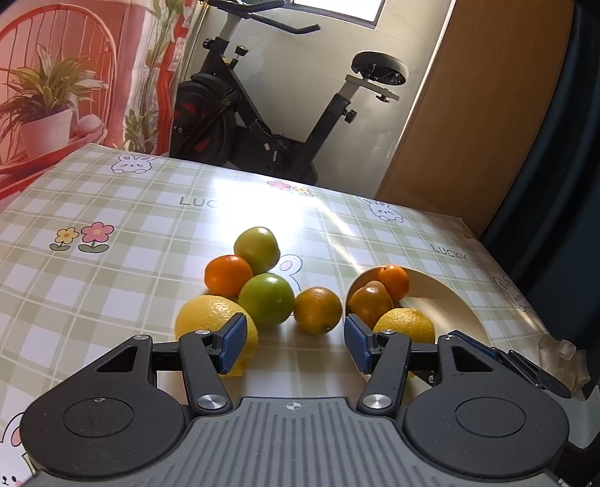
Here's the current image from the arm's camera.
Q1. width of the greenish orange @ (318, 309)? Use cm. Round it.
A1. 4 cm

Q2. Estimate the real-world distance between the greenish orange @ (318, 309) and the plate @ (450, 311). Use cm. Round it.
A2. 19 cm

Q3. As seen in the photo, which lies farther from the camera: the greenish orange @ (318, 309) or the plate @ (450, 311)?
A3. the plate

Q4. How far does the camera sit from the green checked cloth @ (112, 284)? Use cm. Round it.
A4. 22 cm

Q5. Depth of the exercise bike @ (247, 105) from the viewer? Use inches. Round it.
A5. 39 in

